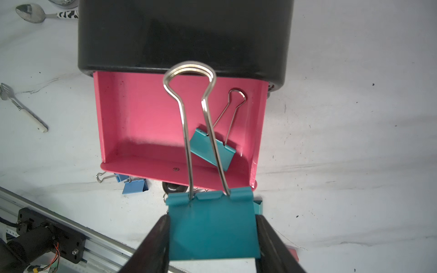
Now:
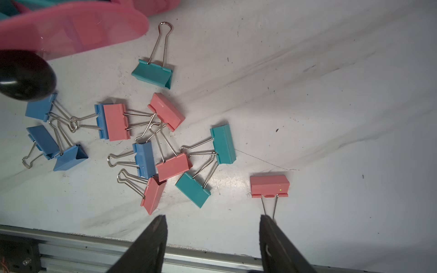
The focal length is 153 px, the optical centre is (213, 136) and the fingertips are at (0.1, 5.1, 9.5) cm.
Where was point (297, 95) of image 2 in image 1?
[318, 197]
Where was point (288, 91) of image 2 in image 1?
[311, 192]
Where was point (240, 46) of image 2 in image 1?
[284, 151]
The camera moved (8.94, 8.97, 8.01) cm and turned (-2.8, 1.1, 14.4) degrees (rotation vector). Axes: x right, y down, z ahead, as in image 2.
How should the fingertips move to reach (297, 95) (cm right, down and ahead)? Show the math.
In image 1: (318, 197)
Lens distortion: small, but non-square pixels can throw off triangulation
Depth by eye ≈ 20.3 cm
Right of the camera ≈ 11.3 cm
Down from the camera ≈ -5.1 cm
Offset = (right, down, depth) − fingertips = (11.3, -5.1, 20.3) − (0.1, 5.1, 9.5) = (11.2, -10.2, 10.8) cm
Between the fingers? no
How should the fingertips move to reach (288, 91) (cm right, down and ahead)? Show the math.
In image 1: (311, 192)
Lens distortion: small, but non-square pixels can throw off triangulation
Depth by eye ≈ 20.4 cm
Right of the camera ≈ 10.1 cm
Down from the camera ≈ -5.6 cm
Offset = (right, down, depth) − fingertips = (10.1, -5.6, 20.4) − (0.1, 5.1, 9.5) = (10.0, -10.7, 10.9) cm
Between the fingers? no
